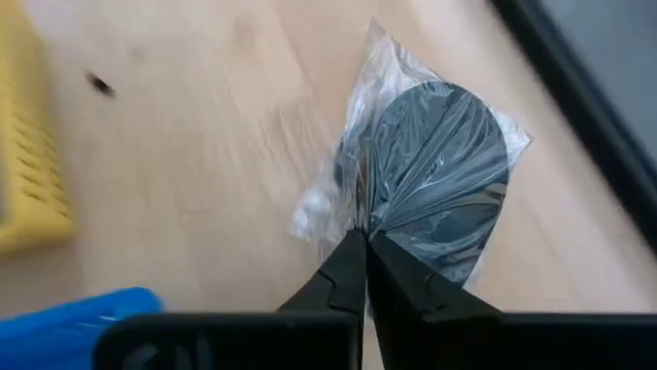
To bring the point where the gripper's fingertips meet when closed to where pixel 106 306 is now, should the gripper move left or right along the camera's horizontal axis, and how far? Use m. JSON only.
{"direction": "left", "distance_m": 0.080}

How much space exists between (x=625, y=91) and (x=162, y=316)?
33.1 centimetres

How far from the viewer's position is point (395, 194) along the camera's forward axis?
120 mm

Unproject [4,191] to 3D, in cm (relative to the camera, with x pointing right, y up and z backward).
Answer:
(-13.3, -0.2, -13.4)

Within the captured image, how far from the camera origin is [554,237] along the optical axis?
0.20 m

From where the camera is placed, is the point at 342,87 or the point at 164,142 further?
the point at 342,87

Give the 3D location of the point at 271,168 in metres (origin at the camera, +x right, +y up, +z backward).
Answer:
(-0.033, 0.011, -0.185)

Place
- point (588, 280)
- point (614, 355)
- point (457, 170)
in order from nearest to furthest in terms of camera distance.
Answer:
1. point (614, 355)
2. point (457, 170)
3. point (588, 280)

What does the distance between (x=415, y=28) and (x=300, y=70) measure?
9.1 cm

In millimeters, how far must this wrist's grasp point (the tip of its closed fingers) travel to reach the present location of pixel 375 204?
16

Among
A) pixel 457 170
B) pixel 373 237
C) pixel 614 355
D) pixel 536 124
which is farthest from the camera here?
pixel 536 124

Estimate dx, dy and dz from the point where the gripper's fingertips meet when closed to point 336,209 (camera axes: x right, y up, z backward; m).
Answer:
(-0.008, 0.007, -0.072)

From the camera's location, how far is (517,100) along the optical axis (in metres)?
0.23

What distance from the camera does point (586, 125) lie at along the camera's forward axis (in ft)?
0.72

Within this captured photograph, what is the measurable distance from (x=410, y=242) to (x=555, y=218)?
0.445 feet

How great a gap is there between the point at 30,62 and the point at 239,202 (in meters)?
0.13

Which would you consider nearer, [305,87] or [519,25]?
[305,87]

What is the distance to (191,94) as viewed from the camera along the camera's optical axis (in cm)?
19.2

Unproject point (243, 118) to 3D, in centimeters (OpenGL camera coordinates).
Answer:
(-5.0, 4.0, -19.2)

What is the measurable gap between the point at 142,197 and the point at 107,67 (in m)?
0.08

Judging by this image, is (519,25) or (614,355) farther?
(519,25)

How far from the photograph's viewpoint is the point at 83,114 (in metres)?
0.18

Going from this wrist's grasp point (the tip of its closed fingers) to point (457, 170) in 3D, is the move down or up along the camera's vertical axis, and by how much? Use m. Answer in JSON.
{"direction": "up", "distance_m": 0.025}

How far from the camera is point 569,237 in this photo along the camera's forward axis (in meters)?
0.20

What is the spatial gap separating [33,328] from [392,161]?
125 mm

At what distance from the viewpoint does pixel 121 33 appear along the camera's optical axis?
0.646 feet

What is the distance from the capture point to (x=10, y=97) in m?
0.14
